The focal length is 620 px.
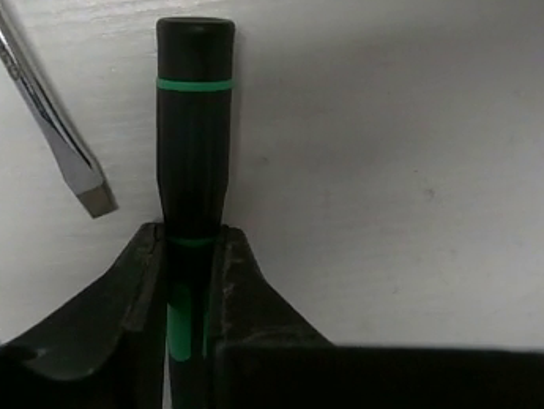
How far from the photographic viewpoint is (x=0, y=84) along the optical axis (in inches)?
5.40

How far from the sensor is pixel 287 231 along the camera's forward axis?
0.151 meters

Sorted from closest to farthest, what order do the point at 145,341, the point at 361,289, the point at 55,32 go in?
the point at 145,341 < the point at 55,32 < the point at 361,289

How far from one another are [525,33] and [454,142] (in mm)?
29

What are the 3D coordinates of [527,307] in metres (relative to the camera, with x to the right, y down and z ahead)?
(0.063, 0.025, 0.161)

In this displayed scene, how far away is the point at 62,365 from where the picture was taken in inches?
2.62

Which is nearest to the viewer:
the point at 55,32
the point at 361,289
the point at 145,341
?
the point at 145,341

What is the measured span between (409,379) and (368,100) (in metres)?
0.116

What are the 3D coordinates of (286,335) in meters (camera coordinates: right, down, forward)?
(0.002, 0.017, 0.084)

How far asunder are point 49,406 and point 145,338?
48mm

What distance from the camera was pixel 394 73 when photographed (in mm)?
142

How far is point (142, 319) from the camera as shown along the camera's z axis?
3.56 inches

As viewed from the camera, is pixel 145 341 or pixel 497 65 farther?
pixel 497 65

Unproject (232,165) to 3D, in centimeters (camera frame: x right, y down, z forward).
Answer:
(-1.0, -0.9, 14.6)

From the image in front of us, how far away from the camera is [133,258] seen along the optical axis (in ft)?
0.382

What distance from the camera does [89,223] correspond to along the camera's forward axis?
0.484 ft

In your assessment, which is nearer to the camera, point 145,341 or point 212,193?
point 145,341

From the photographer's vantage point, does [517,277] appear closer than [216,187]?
No

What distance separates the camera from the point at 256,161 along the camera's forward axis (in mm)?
146

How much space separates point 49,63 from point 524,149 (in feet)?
0.368

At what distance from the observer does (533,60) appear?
0.144 m
